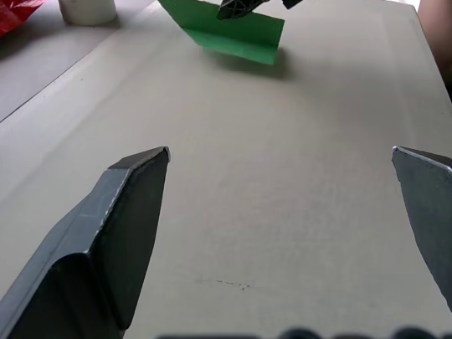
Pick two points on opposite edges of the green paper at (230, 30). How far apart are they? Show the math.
Real size ≈ 12.1 cm
Edges: (171, 17), (278, 42)
Size in pixels = √((278 − 171)² + (42 − 17)²) = 110 px
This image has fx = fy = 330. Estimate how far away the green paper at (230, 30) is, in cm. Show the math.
Distance = focal length × real size ÷ size in pixels = 330 × 12.1 ÷ 110 = 36.3 cm
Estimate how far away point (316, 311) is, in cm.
18.0
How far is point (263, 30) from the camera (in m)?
0.360
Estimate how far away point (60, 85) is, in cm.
30.7
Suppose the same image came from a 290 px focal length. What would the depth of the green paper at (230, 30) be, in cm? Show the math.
Distance = focal length × real size ÷ size in pixels = 290 × 12.1 ÷ 110 = 31.9 cm
